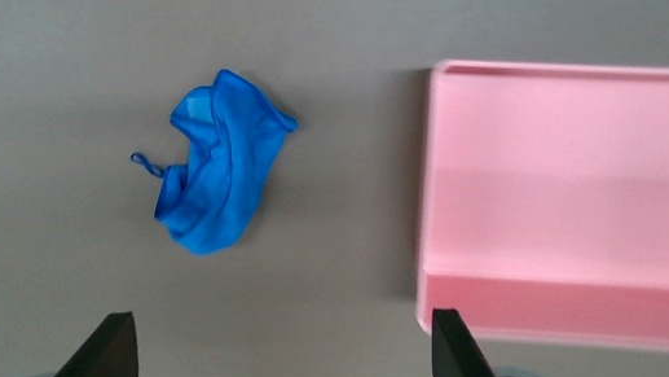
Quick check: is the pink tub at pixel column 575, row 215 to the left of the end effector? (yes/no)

No.

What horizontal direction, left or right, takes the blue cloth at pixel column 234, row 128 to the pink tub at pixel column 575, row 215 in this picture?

Right.

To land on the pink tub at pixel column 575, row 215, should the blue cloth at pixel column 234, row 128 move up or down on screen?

Down.

